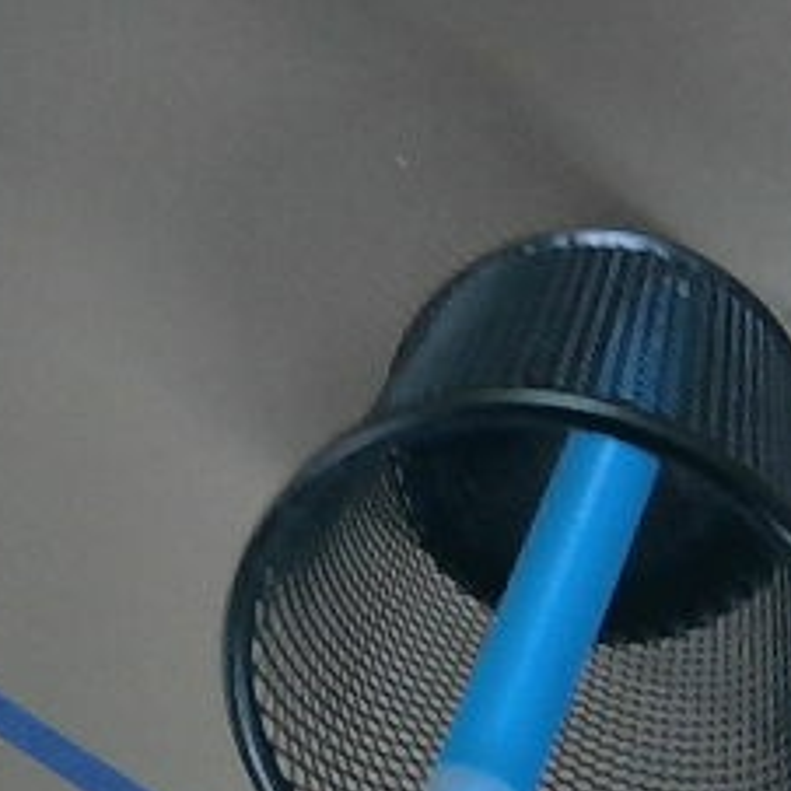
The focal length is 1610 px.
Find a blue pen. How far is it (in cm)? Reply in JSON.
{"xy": [544, 649], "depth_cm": 25.6}
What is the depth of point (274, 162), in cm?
32.0
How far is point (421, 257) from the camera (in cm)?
31.7
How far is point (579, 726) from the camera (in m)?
0.308
